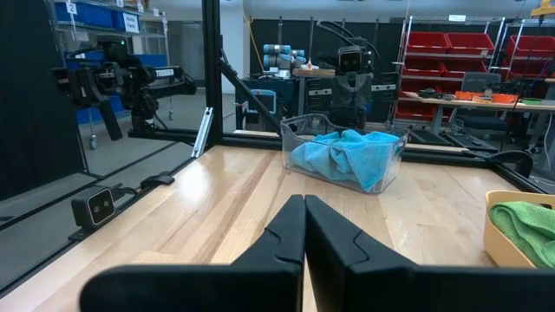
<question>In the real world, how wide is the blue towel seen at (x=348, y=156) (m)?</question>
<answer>0.154</answer>
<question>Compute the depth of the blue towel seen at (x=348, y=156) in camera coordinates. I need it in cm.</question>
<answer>53.3</answer>
